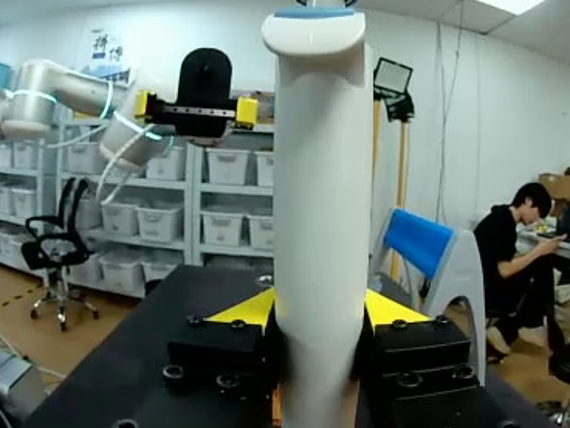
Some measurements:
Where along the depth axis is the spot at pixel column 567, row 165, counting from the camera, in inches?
106.5 in.

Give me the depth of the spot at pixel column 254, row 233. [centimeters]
217.0 cm.

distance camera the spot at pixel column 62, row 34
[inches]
96.9 in.

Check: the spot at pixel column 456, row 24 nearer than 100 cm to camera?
No.

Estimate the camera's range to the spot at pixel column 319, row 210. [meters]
0.077 m.

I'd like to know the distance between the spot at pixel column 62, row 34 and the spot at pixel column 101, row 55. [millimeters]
685 mm.

